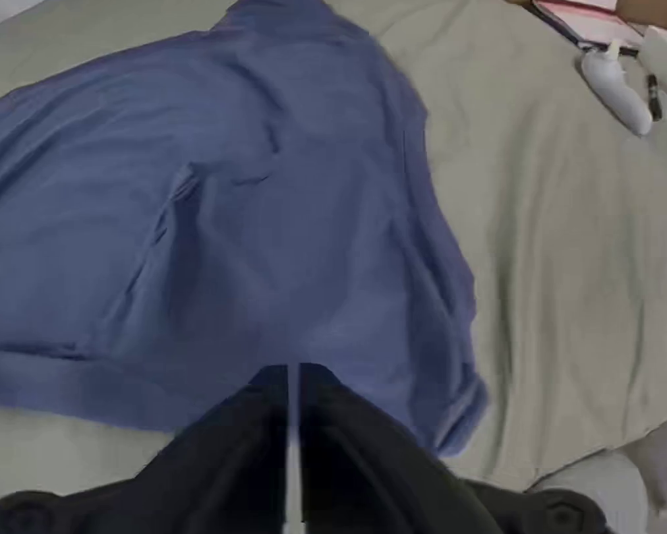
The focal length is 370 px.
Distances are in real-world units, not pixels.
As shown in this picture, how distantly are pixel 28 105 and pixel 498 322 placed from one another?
1.913 feet

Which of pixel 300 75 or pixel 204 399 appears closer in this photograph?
pixel 204 399

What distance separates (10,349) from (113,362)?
10.5 centimetres

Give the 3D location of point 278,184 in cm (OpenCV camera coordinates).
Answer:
(-4.2, -6.3, 28.0)

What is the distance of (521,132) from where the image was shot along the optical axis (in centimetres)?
30.8

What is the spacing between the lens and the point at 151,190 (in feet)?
0.91

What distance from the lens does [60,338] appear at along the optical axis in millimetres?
217

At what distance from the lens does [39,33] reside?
0.52 m

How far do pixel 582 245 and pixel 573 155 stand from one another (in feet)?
0.34

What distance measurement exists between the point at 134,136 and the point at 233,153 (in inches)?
4.56

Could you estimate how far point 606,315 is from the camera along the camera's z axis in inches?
8.71

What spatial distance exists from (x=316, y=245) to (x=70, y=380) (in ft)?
0.63

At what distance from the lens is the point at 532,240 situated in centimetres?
25.1

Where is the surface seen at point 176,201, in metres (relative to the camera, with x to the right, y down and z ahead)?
(-0.121, -0.049, 0.270)

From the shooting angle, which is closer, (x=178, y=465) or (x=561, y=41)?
(x=178, y=465)

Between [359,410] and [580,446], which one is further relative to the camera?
[580,446]

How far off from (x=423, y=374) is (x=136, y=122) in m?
0.35

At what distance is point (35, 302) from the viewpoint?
0.751 feet

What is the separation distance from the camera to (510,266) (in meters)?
0.24

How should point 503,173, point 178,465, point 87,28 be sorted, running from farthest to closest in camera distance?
point 87,28 > point 503,173 > point 178,465

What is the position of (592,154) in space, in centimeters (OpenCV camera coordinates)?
(25.3, -9.7, 29.7)

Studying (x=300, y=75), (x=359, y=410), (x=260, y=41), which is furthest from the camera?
(x=260, y=41)

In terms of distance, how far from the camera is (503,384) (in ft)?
0.67
